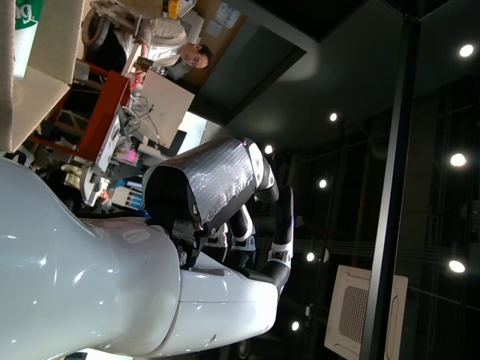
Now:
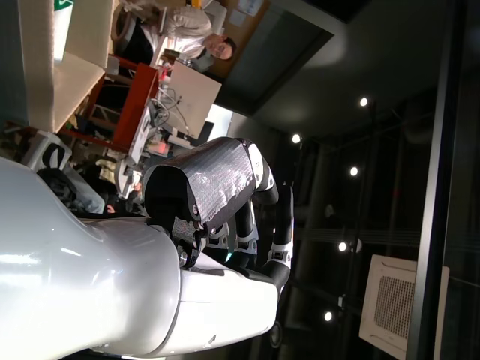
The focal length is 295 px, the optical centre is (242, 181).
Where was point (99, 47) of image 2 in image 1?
[64, 63]
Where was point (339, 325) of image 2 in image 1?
[305, 334]
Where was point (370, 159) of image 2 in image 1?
[339, 172]
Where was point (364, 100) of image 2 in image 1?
[334, 115]
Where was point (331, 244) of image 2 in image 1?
[299, 254]
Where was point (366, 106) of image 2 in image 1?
[335, 121]
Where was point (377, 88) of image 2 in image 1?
[346, 105]
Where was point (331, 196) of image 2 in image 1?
[301, 206]
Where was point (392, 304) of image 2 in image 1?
[356, 313]
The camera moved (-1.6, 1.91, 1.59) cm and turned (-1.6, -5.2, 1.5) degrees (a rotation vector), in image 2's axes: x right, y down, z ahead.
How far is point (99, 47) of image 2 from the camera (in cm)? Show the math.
Same point in image 1: (64, 63)
Lens distortion: small
Without the rotation = (64, 63) rotated by (1.6, 5.2, -1.5) degrees = (94, 64)
Shift in y = 64 - 47 = 17 px
Pixels from centre = 64 - 181 = -117 px
Depth = (focal length · move down - pixels from centre · move ahead) / shift = (295 · 1.91 - (-117) · 1.59) / 17 = (563.45 - (-186.03)) / 17 = 749.48 / 17 = 44.1 cm
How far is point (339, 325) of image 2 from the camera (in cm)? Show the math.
Same point in image 1: (305, 334)
Lens distortion: small
Without the rotation = (305, 334) rotated by (1.6, 5.2, -1.5) degrees = (336, 325)
Shift in x = 336 - 339 = -3 px, too small to triangulate
Depth by eye ≈ 334.0 cm
